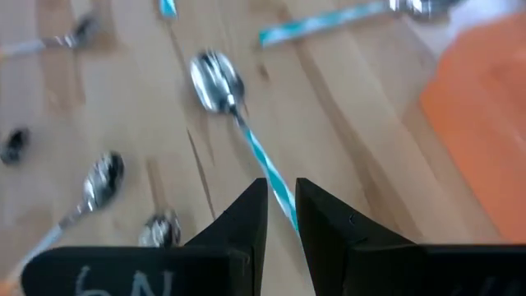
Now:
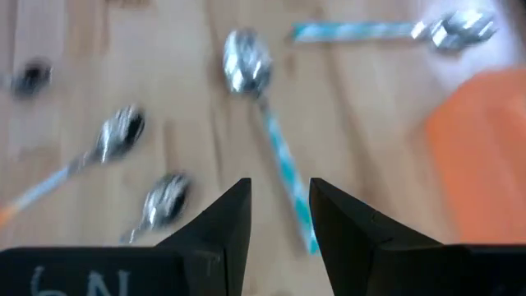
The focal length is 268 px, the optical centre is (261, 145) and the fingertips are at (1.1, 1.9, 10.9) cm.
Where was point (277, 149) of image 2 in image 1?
[264, 162]
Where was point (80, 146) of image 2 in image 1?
[69, 201]
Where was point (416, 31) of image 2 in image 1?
[393, 3]
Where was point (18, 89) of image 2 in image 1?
[3, 158]
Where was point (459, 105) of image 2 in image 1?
[447, 73]
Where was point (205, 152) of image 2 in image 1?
[190, 181]
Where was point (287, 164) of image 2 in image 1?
[277, 176]
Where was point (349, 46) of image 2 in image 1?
[322, 37]
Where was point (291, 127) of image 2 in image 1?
[274, 135]
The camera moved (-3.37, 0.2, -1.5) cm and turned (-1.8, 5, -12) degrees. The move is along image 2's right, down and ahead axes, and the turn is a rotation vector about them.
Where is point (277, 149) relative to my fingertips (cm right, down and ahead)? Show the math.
In image 1: (264, 162)
Lens distortion: small
Without the rotation = (264, 162) rotated by (1.8, -5, 12) degrees = (238, 151)
Disparity in x = 238 - 277 = -39 px
Pixels from centre = 238 - 261 = -23 px
Depth = (focal length * move right - pixels from centre * move ahead) / disparity = (268 * (-3.37) - (-23) * (-1.5)) / (-39) = (-903.16 - 34.5) / (-39) = -937.66 / (-39) = 24.0 cm
Right of the camera = (x - centre x) * depth / focal length = (277 - 261) * 24.0 / 268 = 1.4 cm
Down from the camera = (y - centre y) * depth / focal length = (149 - 145) * 24.0 / 268 = 0.4 cm
From the fingertips = (right, down, depth) - fingertips = (1.4, 0.4, 24.0) - (1.1, 1.9, 10.9) = (0.3, -1.5, 13.1) cm
Between the fingers? no
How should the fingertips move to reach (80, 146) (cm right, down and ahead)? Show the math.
In image 1: (69, 201)
Lens distortion: small
Without the rotation = (69, 201) rotated by (1.8, -5, 12) degrees = (25, 150)
Disparity in x = 25 - 80 = -55 px
Pixels from centre = 25 - 261 = -236 px
Depth = (focal length * move right - pixels from centre * move ahead) / disparity = (268 * (-3.37) - (-236) * (-1.5)) / (-55) = (-903.16 - 354) / (-55) = -1257.16 / (-55) = 22.9 cm
Right of the camera ≈ -15.7 cm
Down from the camera ≈ 0.1 cm
From the fingertips = (right, down, depth) - fingertips = (-15.7, 0.1, 22.9) - (1.1, 1.9, 10.9) = (-16.8, -1.8, 12.0) cm
Between the fingers? no
